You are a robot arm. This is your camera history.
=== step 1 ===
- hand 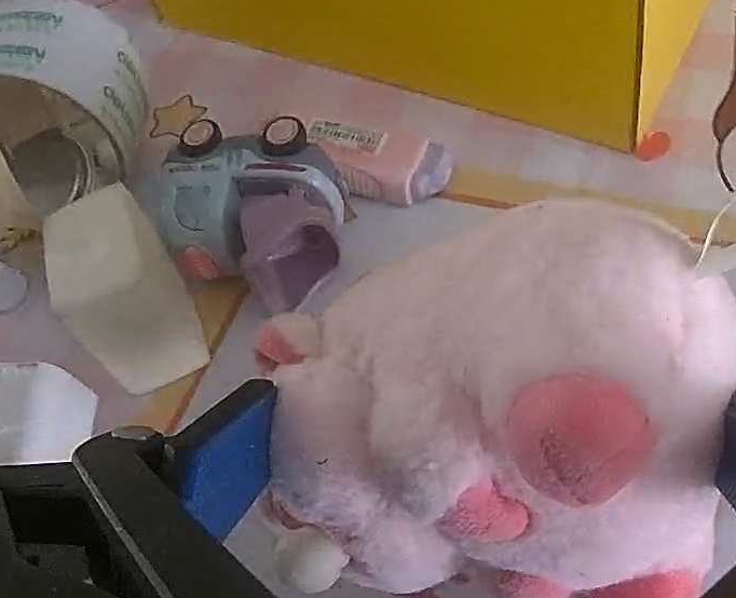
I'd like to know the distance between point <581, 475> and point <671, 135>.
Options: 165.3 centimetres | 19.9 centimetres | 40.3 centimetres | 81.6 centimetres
19.9 centimetres
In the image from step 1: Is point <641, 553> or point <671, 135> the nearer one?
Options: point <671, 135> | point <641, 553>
point <641, 553>
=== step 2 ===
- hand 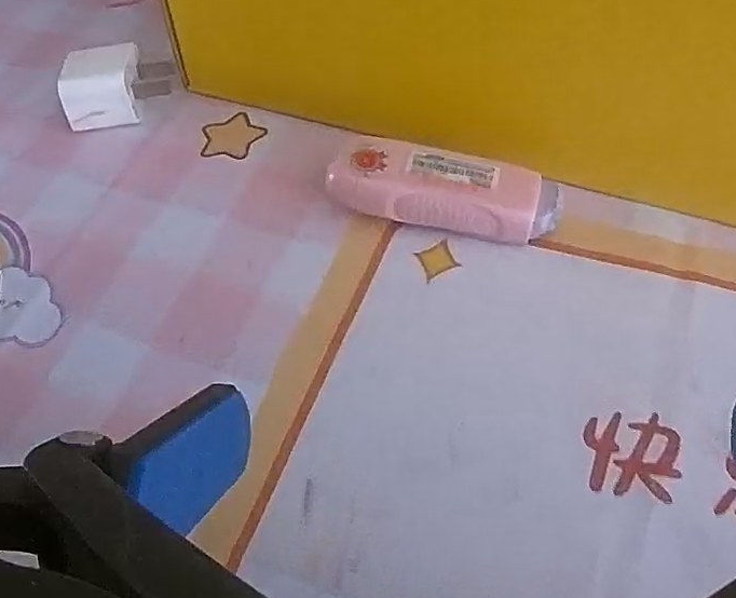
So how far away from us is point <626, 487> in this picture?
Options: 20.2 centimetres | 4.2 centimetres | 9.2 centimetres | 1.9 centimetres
20.2 centimetres
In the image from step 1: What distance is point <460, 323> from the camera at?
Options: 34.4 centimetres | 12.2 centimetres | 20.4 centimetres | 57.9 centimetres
12.2 centimetres
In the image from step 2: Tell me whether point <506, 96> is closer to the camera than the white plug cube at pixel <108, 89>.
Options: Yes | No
Yes
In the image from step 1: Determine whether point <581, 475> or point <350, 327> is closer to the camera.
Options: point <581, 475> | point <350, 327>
point <581, 475>
